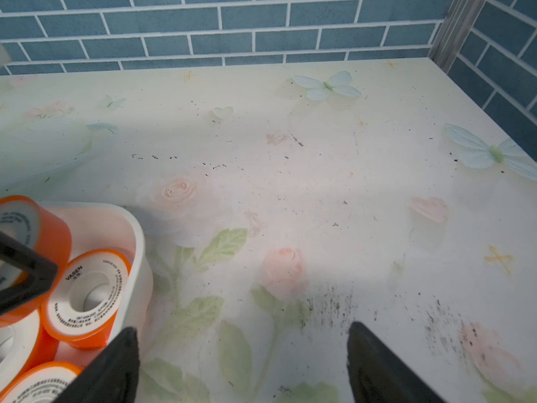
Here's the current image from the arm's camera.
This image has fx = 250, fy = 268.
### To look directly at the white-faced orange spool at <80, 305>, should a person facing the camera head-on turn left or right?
right

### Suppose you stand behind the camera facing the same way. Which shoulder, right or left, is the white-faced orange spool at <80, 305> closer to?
left

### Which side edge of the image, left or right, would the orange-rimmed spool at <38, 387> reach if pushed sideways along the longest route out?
right

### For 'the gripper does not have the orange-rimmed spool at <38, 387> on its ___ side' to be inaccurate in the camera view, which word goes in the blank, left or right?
left

